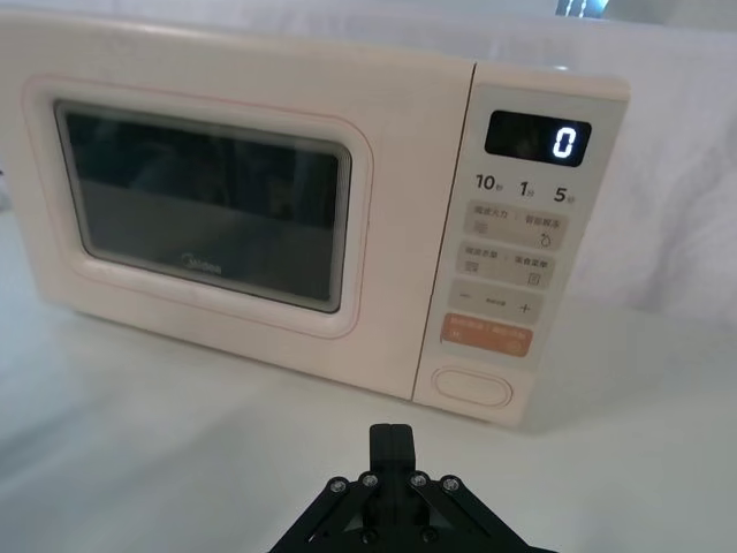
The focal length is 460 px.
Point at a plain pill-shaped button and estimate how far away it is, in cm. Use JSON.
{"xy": [472, 388], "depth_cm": 32.8}
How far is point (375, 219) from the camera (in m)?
0.29
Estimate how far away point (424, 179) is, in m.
0.27
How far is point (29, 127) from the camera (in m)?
0.33
